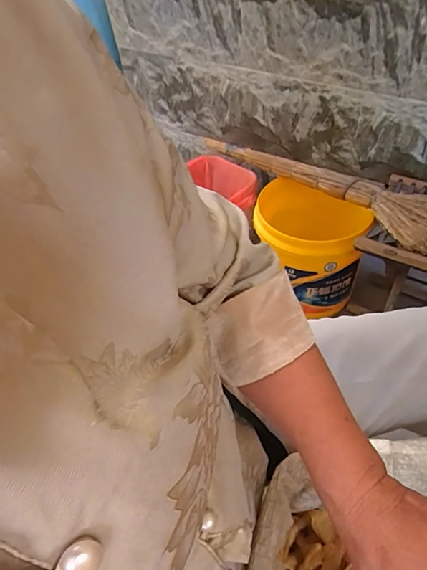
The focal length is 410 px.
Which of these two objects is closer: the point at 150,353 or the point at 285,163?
the point at 150,353

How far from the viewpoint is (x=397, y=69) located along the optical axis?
2.738ft

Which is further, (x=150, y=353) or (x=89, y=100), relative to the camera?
(x=150, y=353)

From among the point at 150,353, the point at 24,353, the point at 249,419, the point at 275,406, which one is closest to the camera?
the point at 24,353

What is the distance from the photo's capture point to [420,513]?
22.0 centimetres

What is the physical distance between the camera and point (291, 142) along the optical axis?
3.527 feet

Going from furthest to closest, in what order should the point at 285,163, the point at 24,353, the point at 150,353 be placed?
1. the point at 285,163
2. the point at 150,353
3. the point at 24,353

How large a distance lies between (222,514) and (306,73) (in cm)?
96.0

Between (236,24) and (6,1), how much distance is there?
987 millimetres

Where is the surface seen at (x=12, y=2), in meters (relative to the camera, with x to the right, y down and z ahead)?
(-0.062, -0.088, 0.143)

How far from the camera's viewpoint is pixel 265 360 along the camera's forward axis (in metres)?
0.281

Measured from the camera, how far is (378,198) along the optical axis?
0.794 m

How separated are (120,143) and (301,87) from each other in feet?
3.105

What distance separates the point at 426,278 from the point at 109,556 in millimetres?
863

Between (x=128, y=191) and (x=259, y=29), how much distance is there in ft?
3.150

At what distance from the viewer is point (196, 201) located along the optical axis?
25.3 cm

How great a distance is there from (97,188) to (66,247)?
0.082 ft

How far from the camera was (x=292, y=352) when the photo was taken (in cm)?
28.2

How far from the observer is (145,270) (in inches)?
6.96

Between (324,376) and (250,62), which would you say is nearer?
(324,376)

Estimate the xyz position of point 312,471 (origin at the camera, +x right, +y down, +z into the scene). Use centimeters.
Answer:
(6.4, 12.0, 25.0)

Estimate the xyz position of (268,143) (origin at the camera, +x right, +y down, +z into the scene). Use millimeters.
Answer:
(152, -373, 1119)

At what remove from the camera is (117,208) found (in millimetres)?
166
